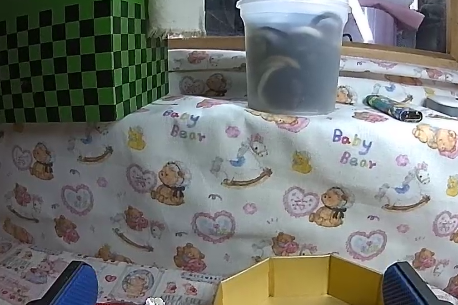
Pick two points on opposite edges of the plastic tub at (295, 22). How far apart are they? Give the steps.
True span: about 7.7 cm
Edges: (245, 48), (340, 48)
Span in pixels = 340 - 245 = 95 px
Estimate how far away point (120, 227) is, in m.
0.299
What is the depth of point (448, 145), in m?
0.235
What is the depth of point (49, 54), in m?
0.228
